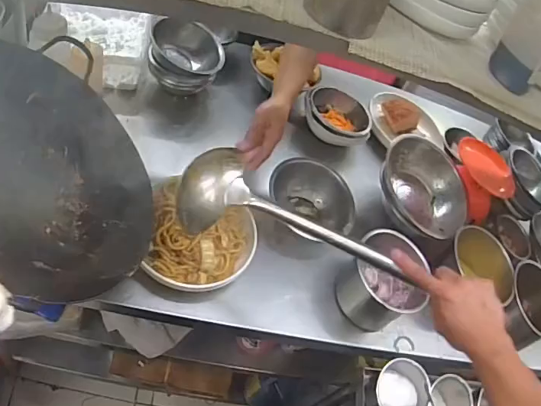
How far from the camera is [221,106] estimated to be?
1077mm

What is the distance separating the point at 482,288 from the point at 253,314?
0.417m

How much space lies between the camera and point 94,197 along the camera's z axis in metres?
0.714

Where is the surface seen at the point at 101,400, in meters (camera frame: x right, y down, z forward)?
(-0.529, 0.652, 1.369)

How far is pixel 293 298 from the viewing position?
0.833m

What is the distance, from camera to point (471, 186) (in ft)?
3.360

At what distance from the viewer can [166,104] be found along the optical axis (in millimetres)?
1053

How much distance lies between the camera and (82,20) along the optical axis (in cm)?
113.2

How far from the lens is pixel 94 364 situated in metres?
1.253

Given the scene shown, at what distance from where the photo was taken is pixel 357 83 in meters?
1.193

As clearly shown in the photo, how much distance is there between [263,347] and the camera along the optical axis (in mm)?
1080

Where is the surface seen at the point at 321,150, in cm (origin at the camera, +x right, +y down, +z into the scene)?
(12.2, -12.0, 109.0)

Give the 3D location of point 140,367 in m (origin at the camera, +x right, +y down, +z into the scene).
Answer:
(-0.302, 0.397, 1.051)

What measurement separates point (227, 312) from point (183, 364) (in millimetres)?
335
